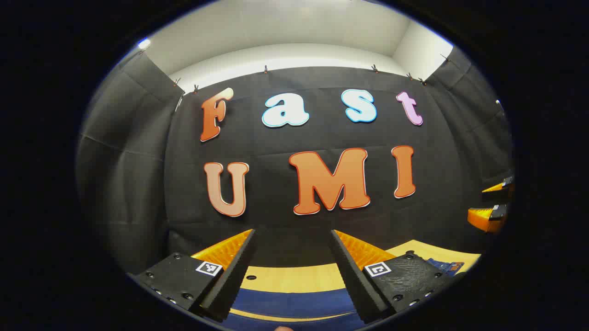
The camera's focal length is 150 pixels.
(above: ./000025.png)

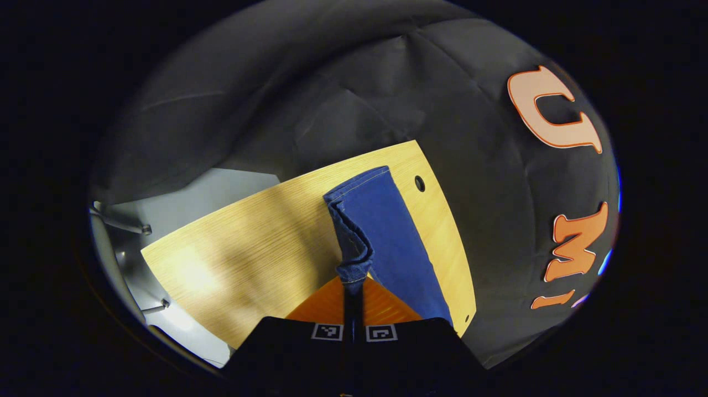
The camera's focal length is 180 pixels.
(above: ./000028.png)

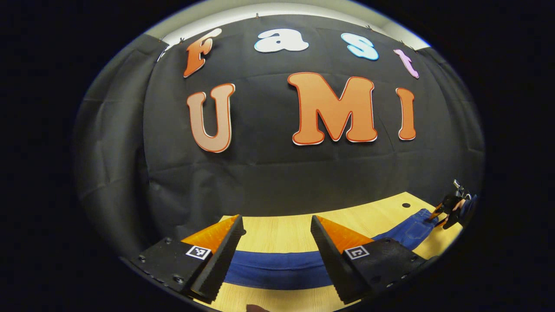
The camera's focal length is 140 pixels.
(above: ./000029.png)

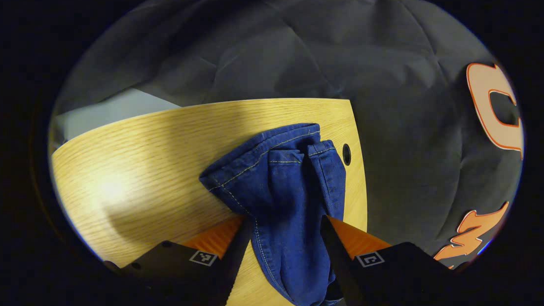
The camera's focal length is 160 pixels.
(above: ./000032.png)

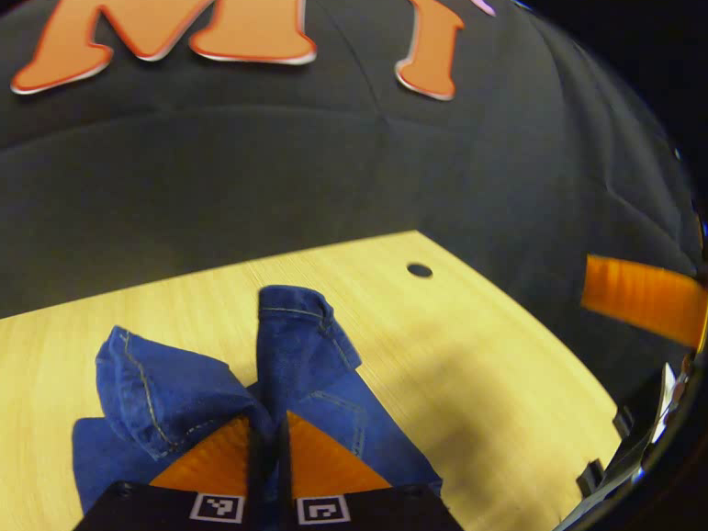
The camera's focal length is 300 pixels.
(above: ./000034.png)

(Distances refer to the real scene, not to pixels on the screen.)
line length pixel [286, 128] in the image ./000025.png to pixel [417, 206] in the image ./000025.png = 103.3 cm.
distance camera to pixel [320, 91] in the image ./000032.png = 49.7 cm.
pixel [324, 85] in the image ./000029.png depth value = 46.1 cm.
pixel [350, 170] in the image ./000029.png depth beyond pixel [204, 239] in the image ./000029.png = 48.8 cm.
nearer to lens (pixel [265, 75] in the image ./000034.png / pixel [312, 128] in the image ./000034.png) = Pixel [265, 75] in the image ./000034.png.
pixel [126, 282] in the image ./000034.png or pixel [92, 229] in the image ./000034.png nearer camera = Pixel [92, 229] in the image ./000034.png.
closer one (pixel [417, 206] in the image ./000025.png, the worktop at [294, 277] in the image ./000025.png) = The worktop at [294, 277] in the image ./000025.png.
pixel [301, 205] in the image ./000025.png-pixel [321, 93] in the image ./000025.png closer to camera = Pixel [301, 205] in the image ./000025.png.
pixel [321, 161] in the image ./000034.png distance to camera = 43.8 cm.
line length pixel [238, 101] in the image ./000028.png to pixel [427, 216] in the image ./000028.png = 75.7 cm.
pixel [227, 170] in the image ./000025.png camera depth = 76.4 cm.
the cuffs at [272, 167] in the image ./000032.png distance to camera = 15.5 cm.
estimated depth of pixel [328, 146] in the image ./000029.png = 53.6 cm.
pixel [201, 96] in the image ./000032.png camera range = 81.1 cm.
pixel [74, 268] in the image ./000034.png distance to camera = 28.2 cm.
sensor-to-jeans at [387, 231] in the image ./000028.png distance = 39.3 cm.
